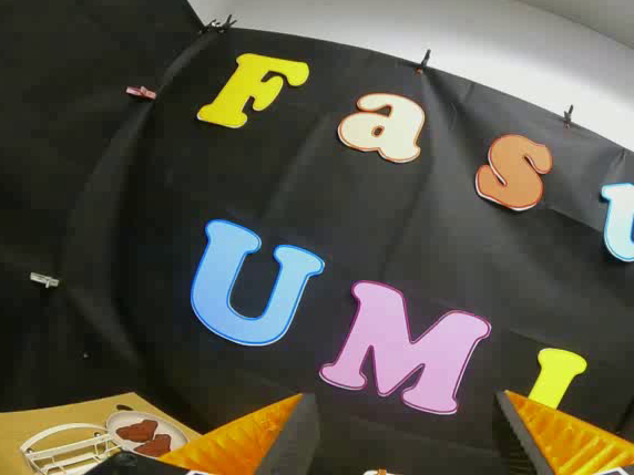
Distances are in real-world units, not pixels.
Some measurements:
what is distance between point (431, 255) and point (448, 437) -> 0.539 m
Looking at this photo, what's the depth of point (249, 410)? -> 0.829 m
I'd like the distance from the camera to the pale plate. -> 0.659 m
